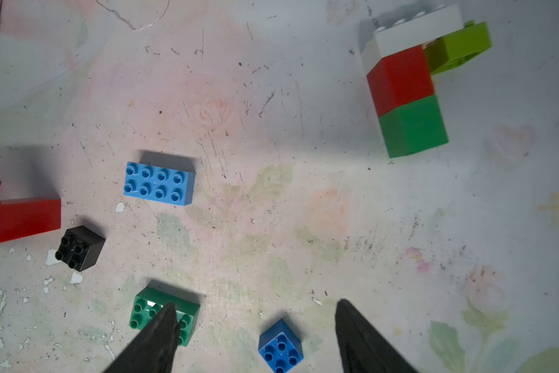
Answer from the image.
To line up sideways with the light blue brick seen at [152, 183], should the gripper move to the left or to the right?
Answer: Left.
Seen in the photo, is the light blue brick seen at [152, 183] positioned left or right of the dark blue square brick seen at [279, 342]?
Answer: Left.
in the picture, is the dark blue square brick seen at [279, 342] down or up relative to the light blue brick seen at [152, 183]?
Answer: Down.
